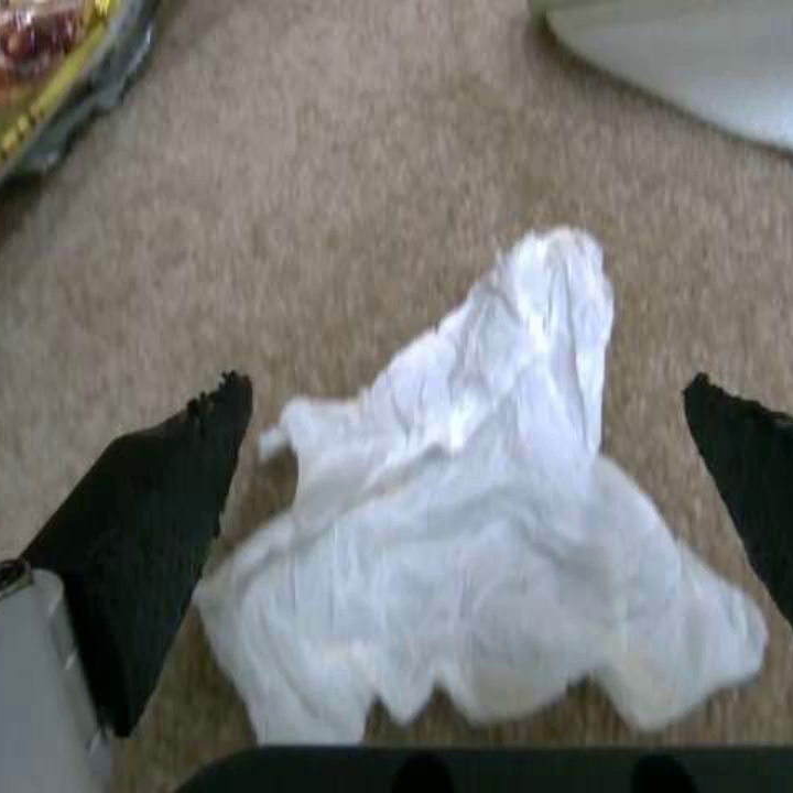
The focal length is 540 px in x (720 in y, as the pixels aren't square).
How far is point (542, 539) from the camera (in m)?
0.126
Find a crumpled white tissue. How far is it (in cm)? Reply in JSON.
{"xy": [481, 508], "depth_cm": 12.6}
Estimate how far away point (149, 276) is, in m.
0.165
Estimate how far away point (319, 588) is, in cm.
12.3
